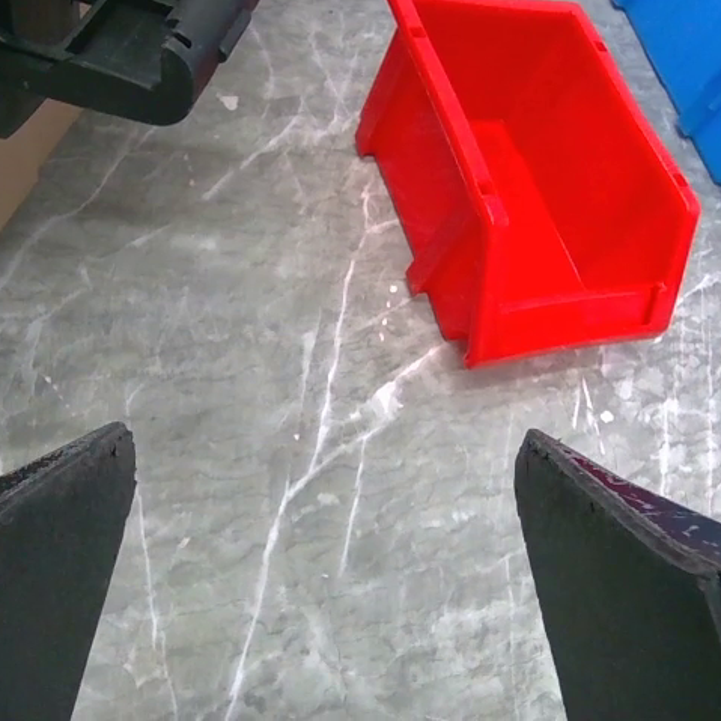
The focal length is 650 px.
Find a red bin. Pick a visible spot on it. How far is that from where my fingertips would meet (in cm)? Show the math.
Where the fingertips would meet: at (323, 440), depth: about 14.9 cm
Red bin: at (545, 200), depth: about 38.4 cm
Ahead = object depth - fingertip depth = 38.4 - 14.9 = 23.5 cm
Right of the fingertips: about 12.2 cm
Down from the fingertips: about -11.4 cm
Straight-line distance = sqrt(ahead^2 + right^2 + down^2) = sqrt(23.5^2 + 12.2^2 + (-11.4)^2) = 28.8 cm
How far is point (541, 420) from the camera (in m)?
0.320
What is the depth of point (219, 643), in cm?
23.4
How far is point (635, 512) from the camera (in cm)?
9.4
